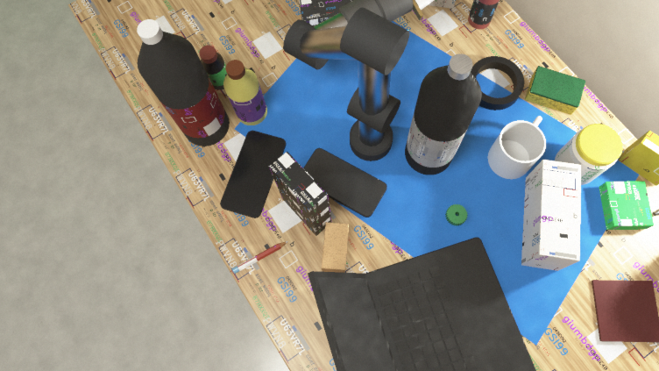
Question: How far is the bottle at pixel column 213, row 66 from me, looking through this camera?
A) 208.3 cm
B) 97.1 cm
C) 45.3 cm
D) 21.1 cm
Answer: B)

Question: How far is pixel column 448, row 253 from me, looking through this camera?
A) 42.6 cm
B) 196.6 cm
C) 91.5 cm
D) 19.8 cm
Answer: C)

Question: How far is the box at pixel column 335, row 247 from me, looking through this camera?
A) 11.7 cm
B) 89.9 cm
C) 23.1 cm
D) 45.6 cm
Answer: B)

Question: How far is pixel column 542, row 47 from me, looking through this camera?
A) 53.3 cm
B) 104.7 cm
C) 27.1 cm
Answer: B)

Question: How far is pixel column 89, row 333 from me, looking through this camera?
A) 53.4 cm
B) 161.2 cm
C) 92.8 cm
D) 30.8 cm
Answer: B)

